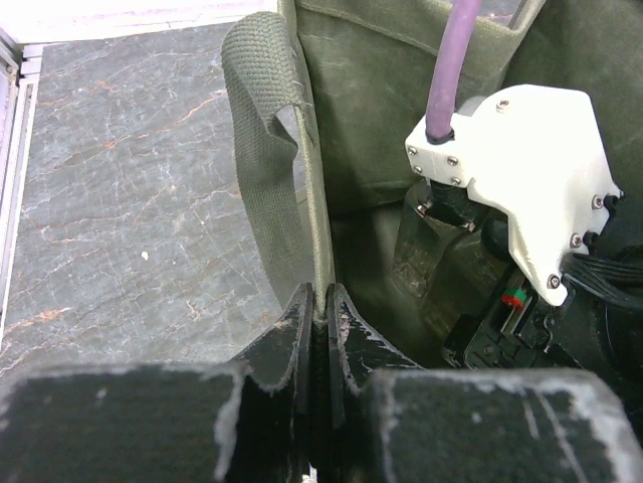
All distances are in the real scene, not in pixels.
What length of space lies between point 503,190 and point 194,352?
0.351 m

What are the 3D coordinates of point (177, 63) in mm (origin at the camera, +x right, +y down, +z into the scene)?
(-200, -234, 516)

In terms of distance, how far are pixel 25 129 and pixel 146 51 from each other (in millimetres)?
182

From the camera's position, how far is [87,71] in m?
0.516

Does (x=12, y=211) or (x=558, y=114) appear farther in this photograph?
(x=12, y=211)

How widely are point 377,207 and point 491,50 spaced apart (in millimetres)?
211

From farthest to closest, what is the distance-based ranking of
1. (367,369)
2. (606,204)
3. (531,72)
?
(531,72)
(606,204)
(367,369)

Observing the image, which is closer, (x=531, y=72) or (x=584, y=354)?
(x=584, y=354)

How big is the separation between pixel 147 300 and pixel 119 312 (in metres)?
0.031

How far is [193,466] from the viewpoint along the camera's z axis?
0.031 meters

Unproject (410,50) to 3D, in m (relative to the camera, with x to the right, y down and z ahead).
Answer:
(0.042, -0.097, 0.200)

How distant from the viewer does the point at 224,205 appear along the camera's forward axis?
44.6cm

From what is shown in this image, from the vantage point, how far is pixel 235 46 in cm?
13.4

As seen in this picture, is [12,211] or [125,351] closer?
[125,351]

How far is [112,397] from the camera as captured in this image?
33 mm

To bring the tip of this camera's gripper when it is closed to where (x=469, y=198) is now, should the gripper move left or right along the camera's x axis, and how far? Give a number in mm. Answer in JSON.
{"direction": "right", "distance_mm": 51}

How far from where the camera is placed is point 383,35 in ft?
0.639

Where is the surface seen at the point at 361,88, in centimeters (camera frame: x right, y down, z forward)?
(1.9, -8.7, 22.3)

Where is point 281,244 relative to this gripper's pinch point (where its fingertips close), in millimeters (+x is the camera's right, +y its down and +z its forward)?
(-19, -18, 34)

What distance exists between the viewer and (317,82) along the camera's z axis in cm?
21.4

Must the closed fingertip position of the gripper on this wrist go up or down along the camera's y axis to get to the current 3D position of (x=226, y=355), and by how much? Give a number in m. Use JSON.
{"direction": "down", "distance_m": 0.096}

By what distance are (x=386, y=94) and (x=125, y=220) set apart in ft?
1.137

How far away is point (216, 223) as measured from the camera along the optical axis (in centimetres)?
43.9

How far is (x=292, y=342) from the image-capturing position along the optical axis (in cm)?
9.1

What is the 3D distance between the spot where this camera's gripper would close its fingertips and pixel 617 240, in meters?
0.118

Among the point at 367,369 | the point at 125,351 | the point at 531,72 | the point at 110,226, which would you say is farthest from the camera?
the point at 110,226

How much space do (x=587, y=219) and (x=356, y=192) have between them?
20.1 centimetres
